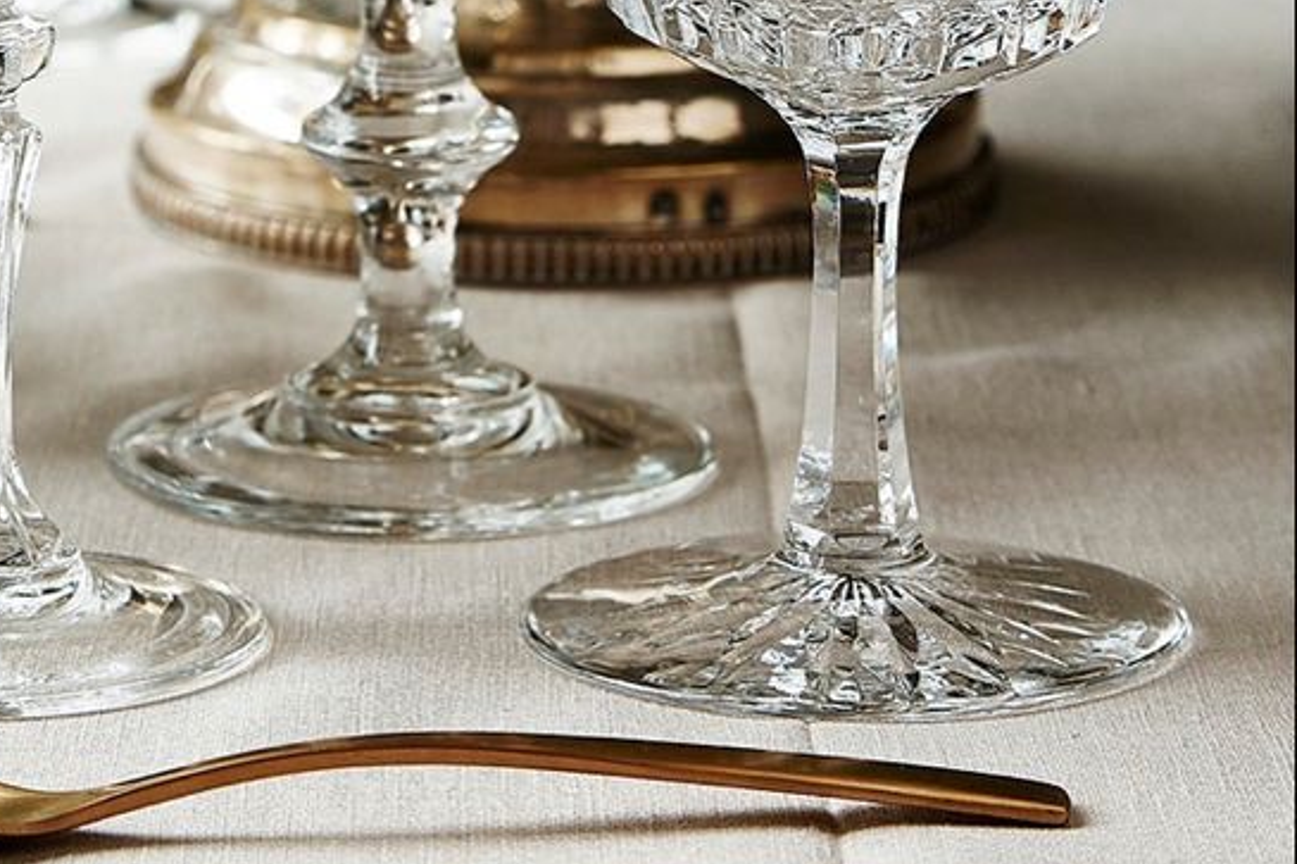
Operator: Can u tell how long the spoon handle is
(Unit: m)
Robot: 0.110 metres
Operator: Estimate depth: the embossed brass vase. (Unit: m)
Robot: 0.858 metres
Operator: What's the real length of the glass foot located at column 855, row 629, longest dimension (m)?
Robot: 0.078 metres
